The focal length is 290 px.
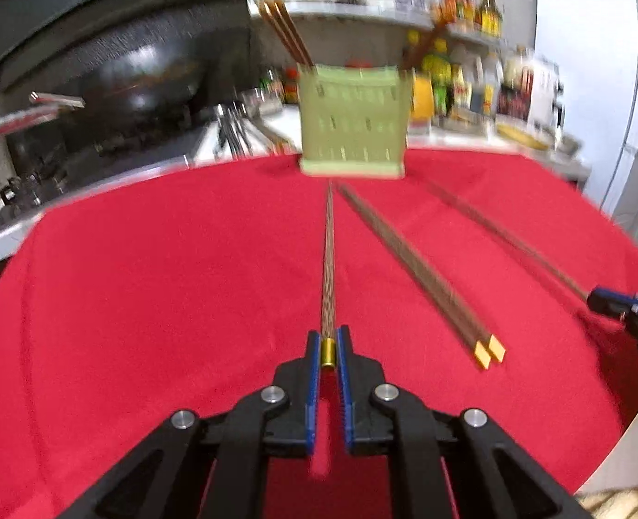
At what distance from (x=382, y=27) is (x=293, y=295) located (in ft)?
2.840

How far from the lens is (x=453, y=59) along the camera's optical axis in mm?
683

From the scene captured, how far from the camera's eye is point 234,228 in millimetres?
266

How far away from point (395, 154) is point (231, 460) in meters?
0.362

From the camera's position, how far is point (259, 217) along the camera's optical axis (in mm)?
279

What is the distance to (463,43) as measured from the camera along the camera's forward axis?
649 millimetres

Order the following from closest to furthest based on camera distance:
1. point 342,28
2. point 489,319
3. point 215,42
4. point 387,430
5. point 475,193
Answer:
point 387,430
point 489,319
point 475,193
point 215,42
point 342,28

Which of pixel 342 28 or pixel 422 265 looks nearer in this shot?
pixel 422 265

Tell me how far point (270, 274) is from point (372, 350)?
0.316ft

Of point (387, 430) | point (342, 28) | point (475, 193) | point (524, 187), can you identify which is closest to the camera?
point (387, 430)

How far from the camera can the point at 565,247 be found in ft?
0.817

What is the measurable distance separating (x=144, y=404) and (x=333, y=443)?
0.377ft

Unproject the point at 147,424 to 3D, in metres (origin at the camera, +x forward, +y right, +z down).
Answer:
(0.125, -0.102, 0.095)

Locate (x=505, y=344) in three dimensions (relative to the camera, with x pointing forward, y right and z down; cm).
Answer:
(16.4, 13.2, 5.9)

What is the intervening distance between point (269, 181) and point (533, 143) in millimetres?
668

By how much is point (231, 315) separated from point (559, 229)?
0.394 meters

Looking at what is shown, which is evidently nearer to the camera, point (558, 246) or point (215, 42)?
point (558, 246)

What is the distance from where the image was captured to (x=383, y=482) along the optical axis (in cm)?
10.8

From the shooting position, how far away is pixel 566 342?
15.7 cm

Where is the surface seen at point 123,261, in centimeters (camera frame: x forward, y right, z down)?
(23.2, -19.0, 0.0)

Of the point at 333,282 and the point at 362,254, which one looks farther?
the point at 362,254

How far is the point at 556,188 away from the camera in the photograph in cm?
37.5

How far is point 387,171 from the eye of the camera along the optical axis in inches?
13.98
